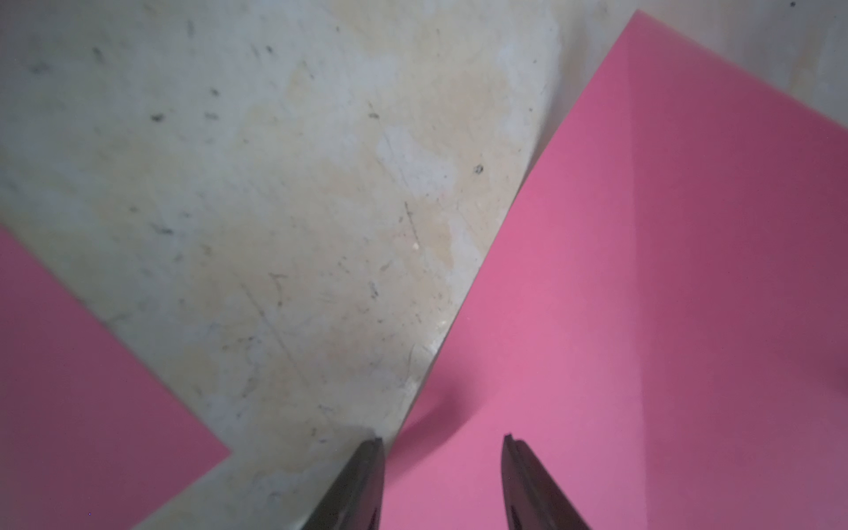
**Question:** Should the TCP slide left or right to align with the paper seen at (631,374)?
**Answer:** right

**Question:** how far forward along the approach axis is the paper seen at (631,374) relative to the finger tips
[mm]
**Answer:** about 39 mm

